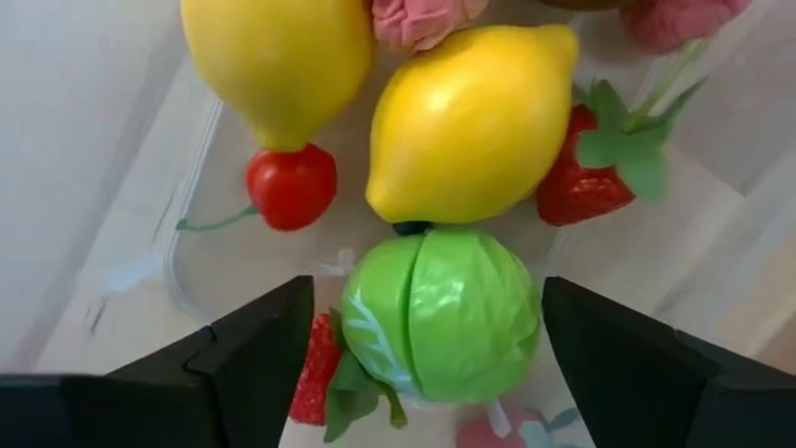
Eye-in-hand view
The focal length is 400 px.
<question>will need to grip the lime, how wide is it</question>
<answer>My estimate is 5.2 centimeters.</answer>
<question>The lime — depth?</question>
<answer>The camera is 9.4 centimeters from the lime.</answer>
